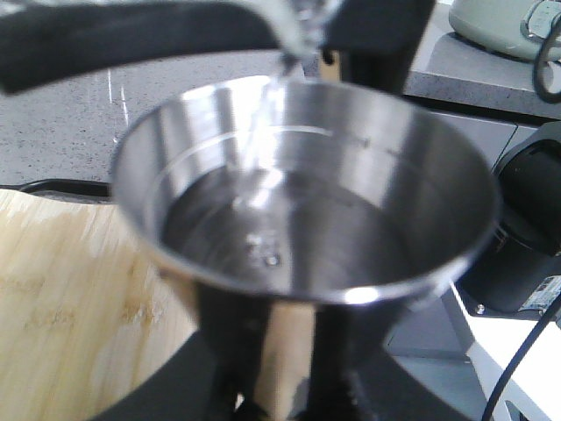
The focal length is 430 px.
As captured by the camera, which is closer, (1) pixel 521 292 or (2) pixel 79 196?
(2) pixel 79 196

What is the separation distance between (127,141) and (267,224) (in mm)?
49

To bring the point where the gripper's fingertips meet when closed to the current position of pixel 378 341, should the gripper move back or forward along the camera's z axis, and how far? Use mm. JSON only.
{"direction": "back", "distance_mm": 50}

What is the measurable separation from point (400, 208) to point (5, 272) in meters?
0.20

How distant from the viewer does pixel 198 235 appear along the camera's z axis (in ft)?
0.36

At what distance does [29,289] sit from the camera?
0.694ft

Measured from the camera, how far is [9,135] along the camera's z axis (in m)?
0.34

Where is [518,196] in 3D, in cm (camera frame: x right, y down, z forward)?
(20.9, 0.4, 38.4)

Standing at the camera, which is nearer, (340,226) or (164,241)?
(164,241)

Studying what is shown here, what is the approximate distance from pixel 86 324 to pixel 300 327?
0.18m

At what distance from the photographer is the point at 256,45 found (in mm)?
71

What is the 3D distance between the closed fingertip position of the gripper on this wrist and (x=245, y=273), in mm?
15

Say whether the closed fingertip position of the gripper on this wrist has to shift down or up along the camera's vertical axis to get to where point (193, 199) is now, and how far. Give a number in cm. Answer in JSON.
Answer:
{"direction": "up", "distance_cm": 3.1}

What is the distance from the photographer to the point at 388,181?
11.1cm

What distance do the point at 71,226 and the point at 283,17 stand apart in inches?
8.66

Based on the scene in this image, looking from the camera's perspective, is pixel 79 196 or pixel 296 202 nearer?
pixel 296 202

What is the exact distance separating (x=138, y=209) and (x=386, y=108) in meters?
0.06

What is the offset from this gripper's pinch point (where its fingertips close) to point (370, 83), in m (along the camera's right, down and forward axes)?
(0.025, -0.063, 0.003)

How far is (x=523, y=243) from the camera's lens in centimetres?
37.6

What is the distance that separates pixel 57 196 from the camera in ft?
0.94

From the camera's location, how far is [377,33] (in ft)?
0.27

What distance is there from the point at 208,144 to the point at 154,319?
13.7 centimetres

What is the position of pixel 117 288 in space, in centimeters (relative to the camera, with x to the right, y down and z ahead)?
(-8.4, 4.9, 22.1)

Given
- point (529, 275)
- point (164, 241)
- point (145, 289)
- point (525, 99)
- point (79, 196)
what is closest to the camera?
point (164, 241)

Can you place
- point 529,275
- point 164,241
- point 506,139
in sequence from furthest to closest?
point 506,139 → point 529,275 → point 164,241

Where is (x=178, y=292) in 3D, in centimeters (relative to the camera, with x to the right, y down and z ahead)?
(-1.5, 1.4, 6.2)

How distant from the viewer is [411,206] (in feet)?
0.35
